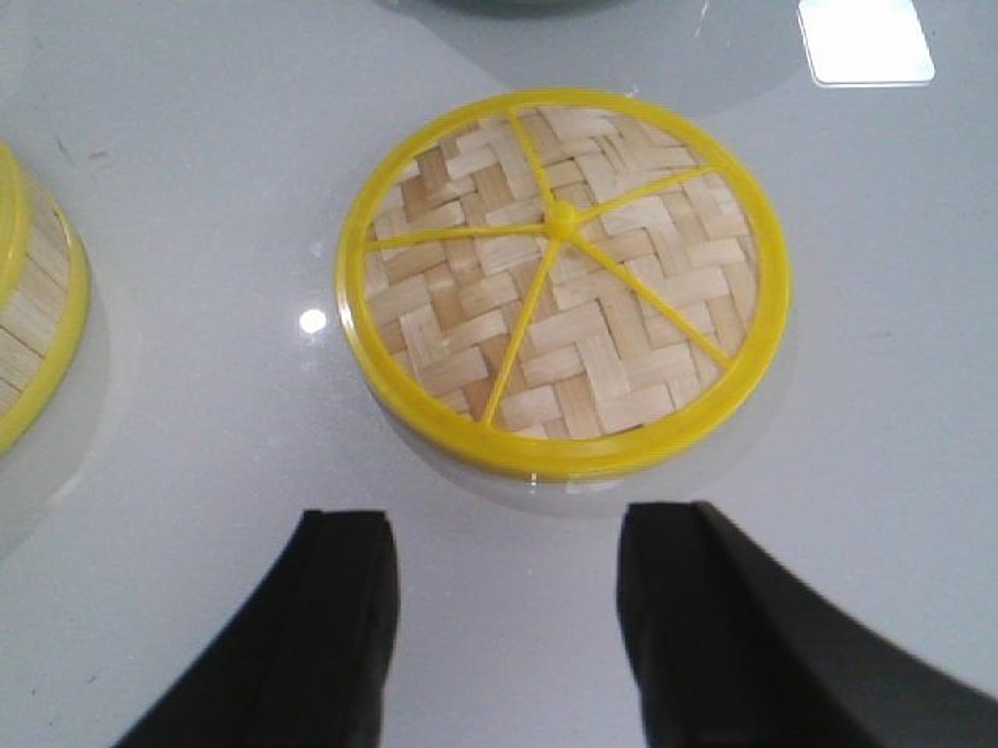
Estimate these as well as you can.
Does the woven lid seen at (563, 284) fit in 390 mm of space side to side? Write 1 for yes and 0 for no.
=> 1
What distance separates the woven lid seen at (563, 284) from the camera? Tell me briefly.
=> Close to 349 mm.
